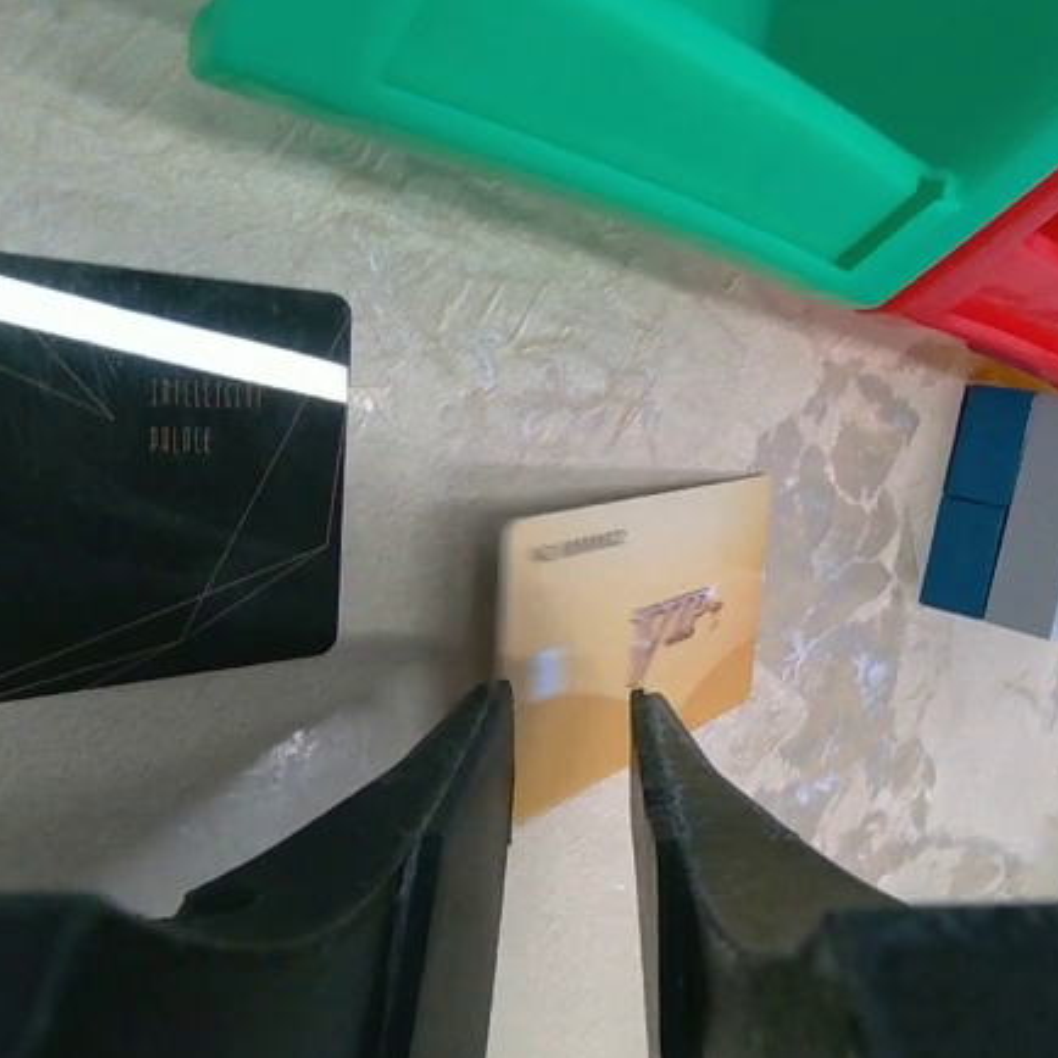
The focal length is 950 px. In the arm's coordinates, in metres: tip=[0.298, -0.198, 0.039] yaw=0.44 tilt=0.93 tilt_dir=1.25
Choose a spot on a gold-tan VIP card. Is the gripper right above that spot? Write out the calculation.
Gold-tan VIP card: at (630, 593)
Where the gripper would land: (486, 673)
Error right in the picture ≈ 0.031 m
Error up in the picture ≈ 0.010 m
Picture right, in the arm's axes = (cos(yaw), sin(yaw)) = (cos(0.44), sin(0.44)) = (0.905, 0.426)
Picture up, in the arm's axes = (-sin(yaw), cos(yaw)) = (-0.426, 0.905)
Move = error right × picture right + error up × picture up = 0.031 × (0.905, 0.426) + 0.010 × (-0.426, 0.905) = (0.024, 0.022) m
Target = tip + move = (0.298, -0.198) + (0.024, 0.022) = (0.322, -0.176) m
Distance to move = √(0.024² + 0.022²) = 0.033 m
Lined up (within 0.02 m)? 0.033 ≥ 0.02, so no
